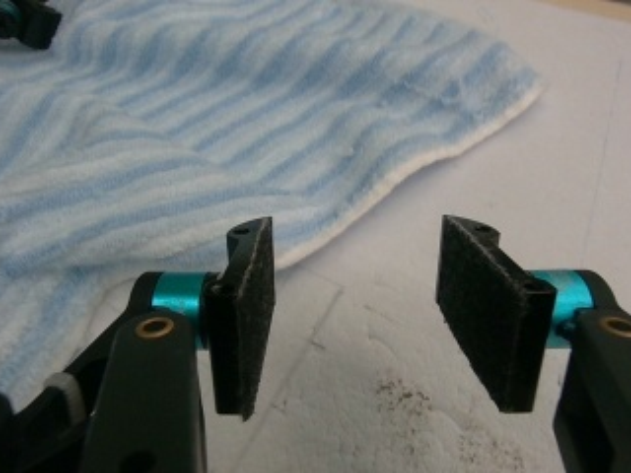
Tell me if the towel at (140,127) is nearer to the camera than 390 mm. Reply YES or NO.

YES

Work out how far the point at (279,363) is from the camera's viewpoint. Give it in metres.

0.140 m

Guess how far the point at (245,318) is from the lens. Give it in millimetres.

76 mm

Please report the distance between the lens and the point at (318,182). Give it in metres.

0.185 m

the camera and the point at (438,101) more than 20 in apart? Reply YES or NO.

NO

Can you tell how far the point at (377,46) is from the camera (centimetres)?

22.6 cm

